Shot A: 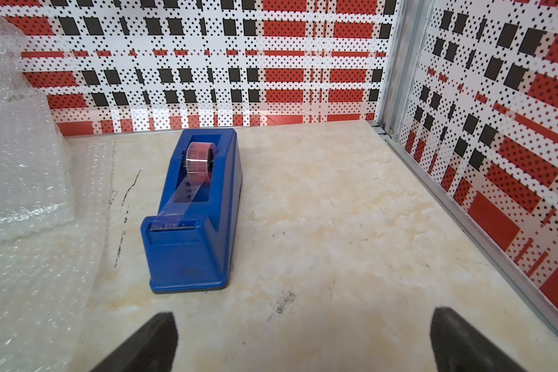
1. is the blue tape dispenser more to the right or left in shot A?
left
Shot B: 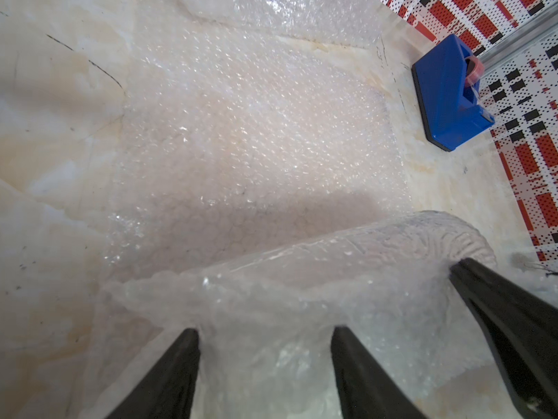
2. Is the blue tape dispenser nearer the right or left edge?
right
